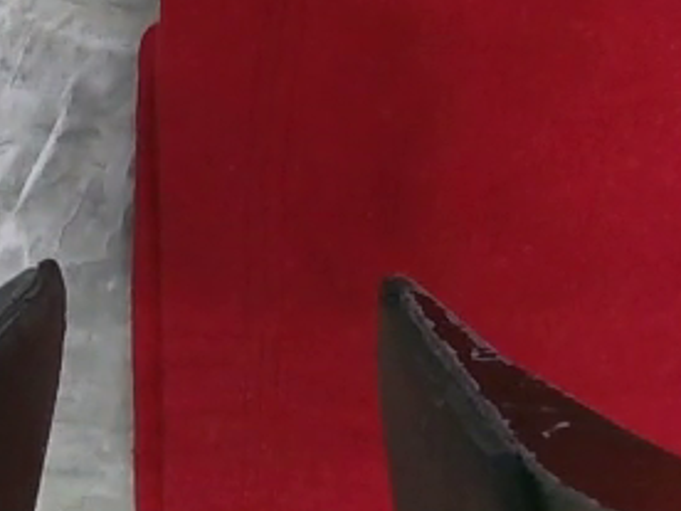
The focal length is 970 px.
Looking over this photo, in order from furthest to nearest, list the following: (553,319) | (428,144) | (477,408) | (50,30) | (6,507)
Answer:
(553,319) → (428,144) → (50,30) → (6,507) → (477,408)

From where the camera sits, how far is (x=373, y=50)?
17.0 centimetres

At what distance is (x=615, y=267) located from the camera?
203 millimetres

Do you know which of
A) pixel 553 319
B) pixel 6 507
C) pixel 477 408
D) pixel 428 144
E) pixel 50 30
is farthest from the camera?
pixel 553 319

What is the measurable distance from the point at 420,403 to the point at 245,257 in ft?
0.250

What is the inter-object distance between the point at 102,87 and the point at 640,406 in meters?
0.135

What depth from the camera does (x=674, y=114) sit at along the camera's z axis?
0.622 feet

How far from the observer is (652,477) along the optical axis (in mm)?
78

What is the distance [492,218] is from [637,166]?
0.099 feet

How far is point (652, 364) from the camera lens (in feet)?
0.709

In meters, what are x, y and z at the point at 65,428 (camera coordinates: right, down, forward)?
(-0.057, 0.035, 0.197)

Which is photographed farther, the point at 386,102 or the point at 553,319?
the point at 553,319

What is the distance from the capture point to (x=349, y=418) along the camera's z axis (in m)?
0.206

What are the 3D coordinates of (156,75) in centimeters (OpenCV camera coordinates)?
(-3.2, -3.2, 16.6)

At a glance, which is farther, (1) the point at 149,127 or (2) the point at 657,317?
(2) the point at 657,317

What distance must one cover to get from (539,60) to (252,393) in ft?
0.282

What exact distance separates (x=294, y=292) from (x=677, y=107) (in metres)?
0.082

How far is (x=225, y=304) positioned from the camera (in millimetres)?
188

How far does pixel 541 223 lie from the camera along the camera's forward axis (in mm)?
195

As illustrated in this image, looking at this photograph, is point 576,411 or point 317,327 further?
point 317,327

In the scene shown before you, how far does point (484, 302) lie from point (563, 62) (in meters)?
0.051

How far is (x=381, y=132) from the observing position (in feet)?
0.585

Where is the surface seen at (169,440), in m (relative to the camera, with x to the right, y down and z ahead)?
(-0.036, 0.038, 0.201)
